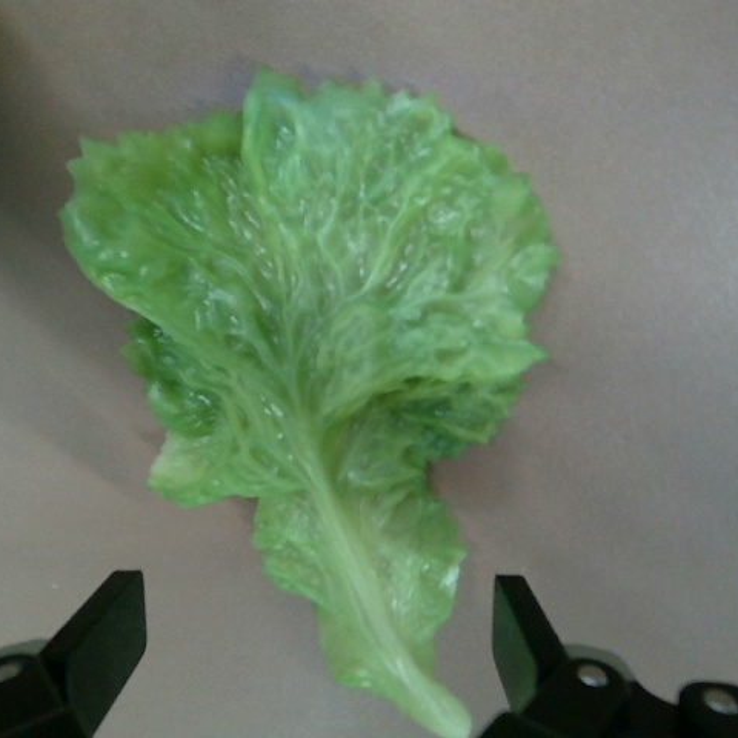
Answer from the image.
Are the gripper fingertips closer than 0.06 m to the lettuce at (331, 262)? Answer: no
